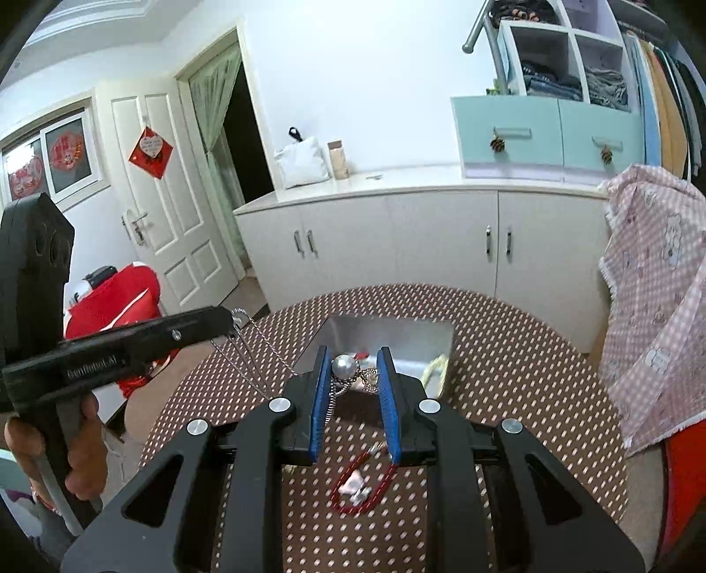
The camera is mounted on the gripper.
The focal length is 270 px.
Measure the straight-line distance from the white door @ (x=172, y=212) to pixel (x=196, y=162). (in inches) 20.2 inches
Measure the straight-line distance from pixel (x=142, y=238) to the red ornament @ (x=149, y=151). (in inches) 24.4 inches
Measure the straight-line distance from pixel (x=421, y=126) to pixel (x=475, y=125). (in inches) 17.5 inches
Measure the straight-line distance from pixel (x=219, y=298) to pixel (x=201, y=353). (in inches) 52.4 inches
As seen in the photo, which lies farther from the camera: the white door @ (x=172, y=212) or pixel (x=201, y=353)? The white door @ (x=172, y=212)
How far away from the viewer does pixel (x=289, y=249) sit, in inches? 46.4 inches
